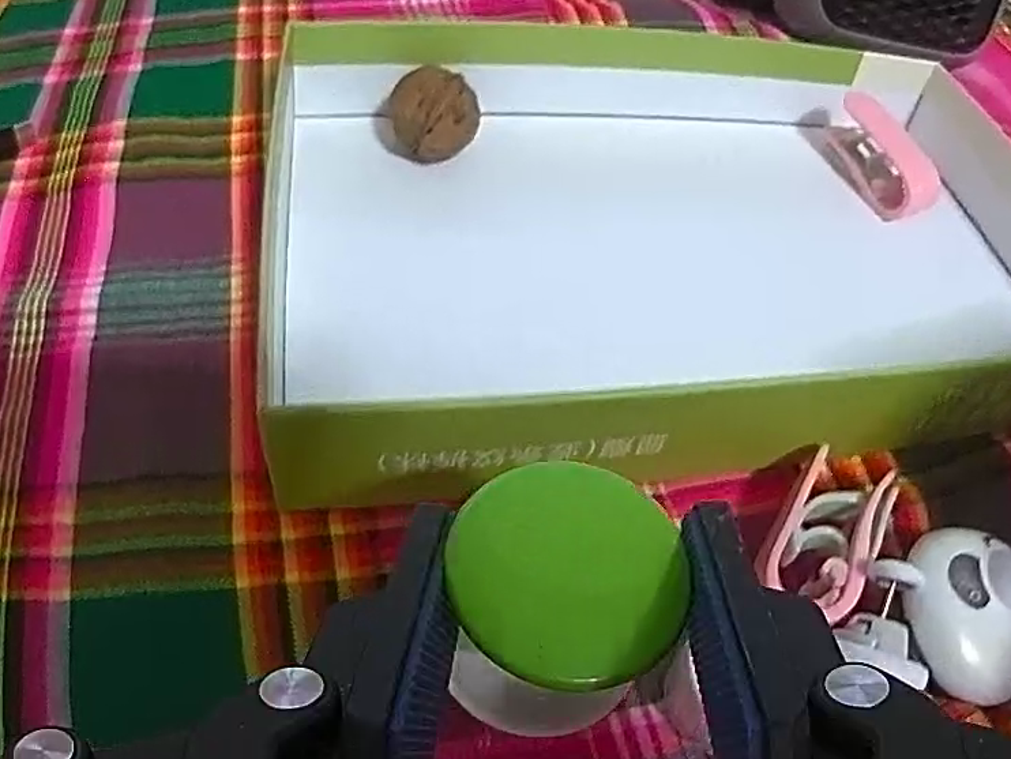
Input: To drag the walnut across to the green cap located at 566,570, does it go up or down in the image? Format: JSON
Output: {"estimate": "down"}
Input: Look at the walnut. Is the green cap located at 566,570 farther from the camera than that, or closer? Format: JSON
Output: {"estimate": "closer"}
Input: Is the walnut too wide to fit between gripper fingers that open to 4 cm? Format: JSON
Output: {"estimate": false}
